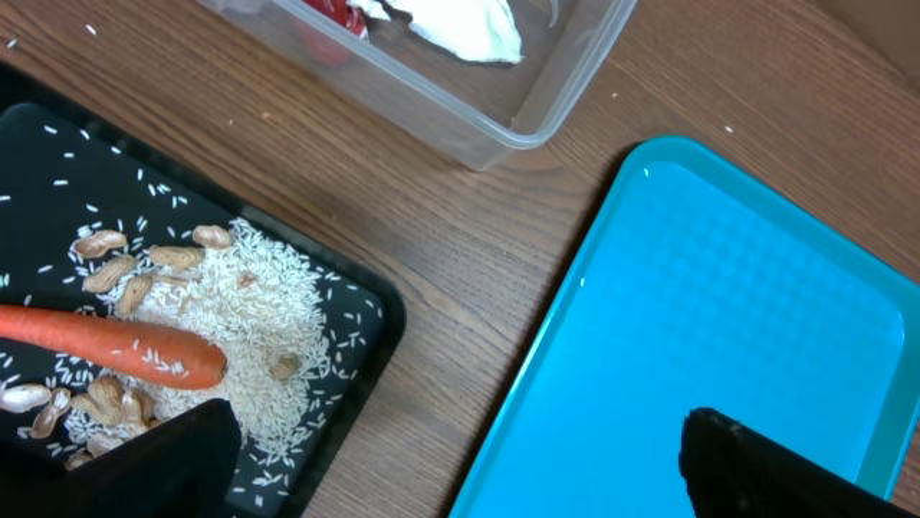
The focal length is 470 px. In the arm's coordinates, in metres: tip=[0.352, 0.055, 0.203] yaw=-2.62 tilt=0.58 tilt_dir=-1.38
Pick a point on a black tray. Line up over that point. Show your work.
Black tray: at (43, 215)
Spot straight below the gripper: (390, 342)
Offset right in the image: about -0.200 m
Offset up in the image: about 0.072 m
Image right, in the arm's axes = (cos(yaw), sin(yaw)) = (cos(-2.62), sin(-2.62)) = (-0.867, -0.498)
Image up, in the arm's axes = (-sin(yaw), cos(yaw)) = (0.498, -0.867)
Move = offset right * image right + offset up * image up = -0.200 * (-0.867, -0.498) + 0.072 * (0.498, -0.867) = (0.209, 0.037) m
Goal = tip + move = (0.352, 0.055) + (0.209, 0.037) = (0.561, 0.092) m
Length of the move = sqrt(0.209^2 + 0.037^2) = 0.212 m
Lined up before the move (within 0.02 m)? 0.212 >= 0.02, so no
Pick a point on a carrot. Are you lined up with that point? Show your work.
Carrot: at (120, 344)
Spot straight below the gripper: (390, 342)
Offset right in the image: about -0.146 m
Offset up in the image: about 0.001 m
Image right, in the arm's axes = (cos(yaw), sin(yaw)) = (cos(-2.62), sin(-2.62)) = (-0.867, -0.498)
Image up, in the arm's axes = (-sin(yaw), cos(yaw)) = (0.498, -0.867)
Move = offset right * image right + offset up * image up = -0.146 * (-0.867, -0.498) + 0.001 * (0.498, -0.867) = (0.127, 0.072) m
Goal = tip + move = (0.352, 0.055) + (0.127, 0.072) = (0.479, 0.127) m
Length of the move = sqrt(0.127^2 + 0.072^2) = 0.146 m
Lined up (within 0.02 m)? 0.146 >= 0.02, so no
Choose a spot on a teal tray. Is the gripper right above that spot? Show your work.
Teal tray: at (726, 310)
Spot straight below the gripper: (390, 342)
Offset right in the image: about 0.251 m
Offset up in the image: about 0.023 m
Image right, in the arm's axes = (cos(yaw), sin(yaw)) = (cos(-2.62), sin(-2.62)) = (-0.867, -0.498)
Image up, in the arm's axes = (-sin(yaw), cos(yaw)) = (0.498, -0.867)
Move = offset right * image right + offset up * image up = 0.251 * (-0.867, -0.498) + 0.023 * (0.498, -0.867) = (-0.206, -0.145) m
Goal = tip + move = (0.352, 0.055) + (-0.206, -0.145) = (0.146, -0.090) m
Length of the move = sqrt((-0.206)^2 + (-0.145)^2) = 0.252 m
Lined up (within 0.02 m)? 0.252 >= 0.02, so no
